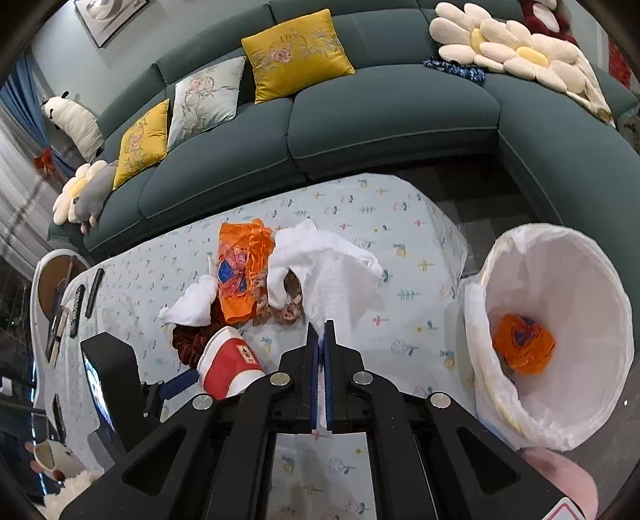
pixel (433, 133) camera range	59.5 cm
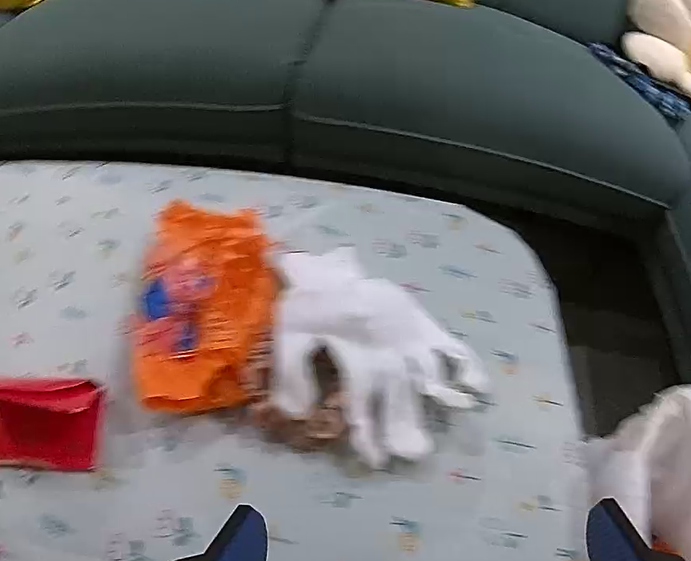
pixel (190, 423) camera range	25.5 cm
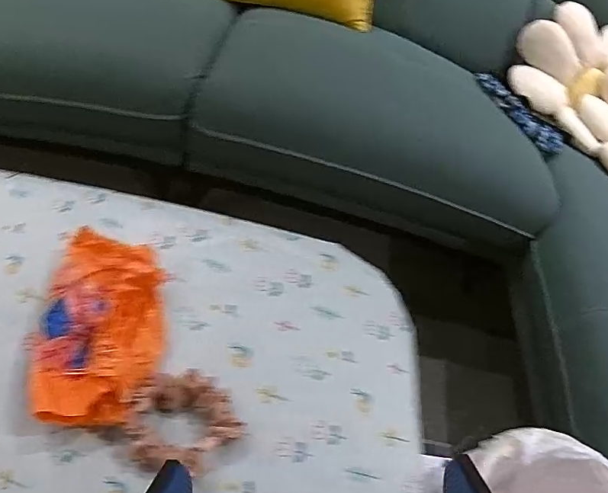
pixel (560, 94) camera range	109.6 cm
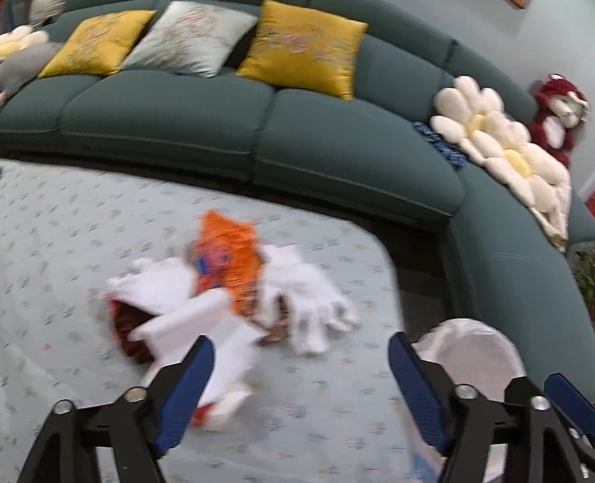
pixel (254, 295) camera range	29.7 cm
